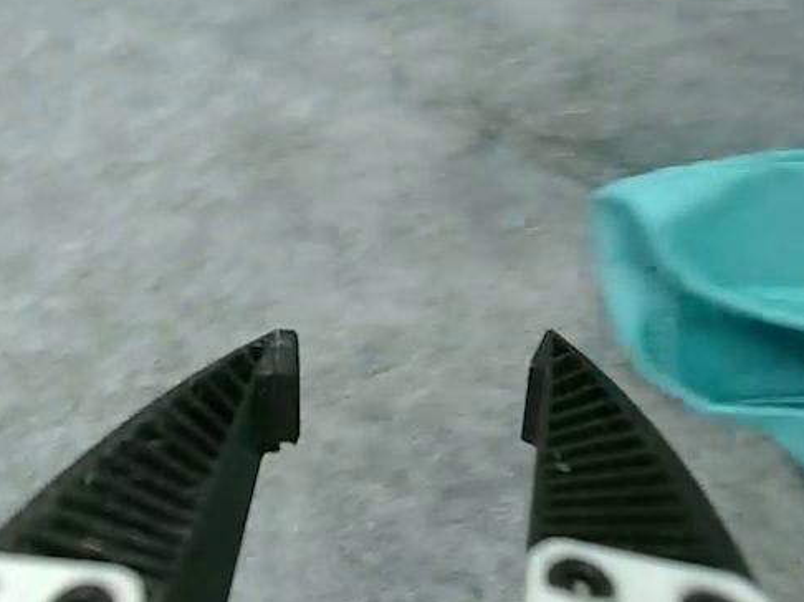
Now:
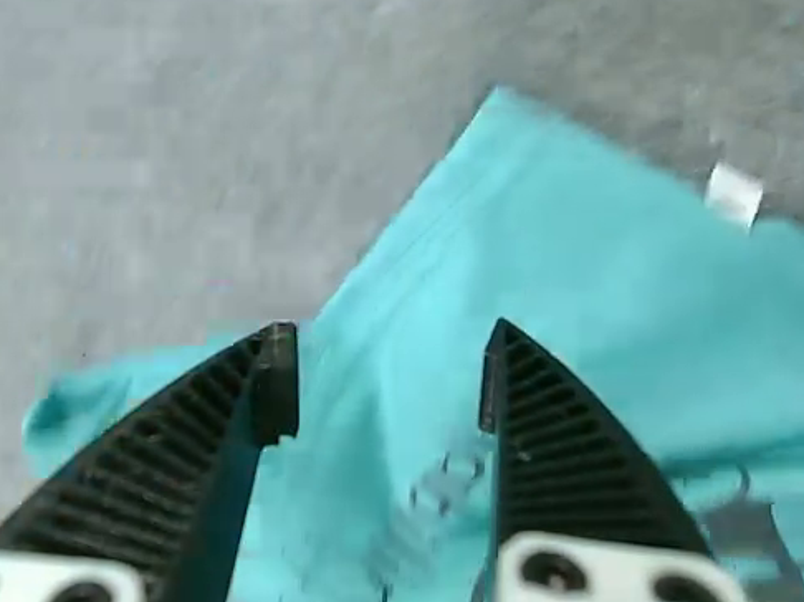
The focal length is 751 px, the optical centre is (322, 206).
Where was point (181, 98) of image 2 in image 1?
[378, 377]
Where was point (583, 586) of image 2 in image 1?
on the gripper
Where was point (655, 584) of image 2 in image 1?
on the gripper
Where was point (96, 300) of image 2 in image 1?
hidden
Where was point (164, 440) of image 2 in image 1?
on the gripper
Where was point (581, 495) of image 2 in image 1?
on the gripper
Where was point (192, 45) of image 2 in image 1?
[405, 330]
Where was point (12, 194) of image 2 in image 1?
hidden
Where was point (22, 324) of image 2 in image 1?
hidden
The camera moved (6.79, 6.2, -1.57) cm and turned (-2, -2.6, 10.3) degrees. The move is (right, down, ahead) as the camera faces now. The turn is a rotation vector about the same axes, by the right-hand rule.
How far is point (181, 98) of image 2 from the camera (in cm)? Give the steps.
In image 1: (378, 377)
Lens distortion: small
Corrected for the turn = (378, 377) rotated by (2, 2.6, -10.3) degrees = (439, 335)
Disparity in x = 439 - 181 = 258 px
Pixels from centre = 439 - 322 = 117 px
Depth = (focal length * move right - pixels from centre * move ahead) / disparity = (751 * 6.79 - 117 * (-1.57)) / 258 = (5099.29 - (-183.69)) / 258 = 5282.98 / 258 = 20.5 cm
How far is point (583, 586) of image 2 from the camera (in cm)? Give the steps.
In image 1: it moves with the camera, so can't triangulate
Depth by eye: about 7.2 cm
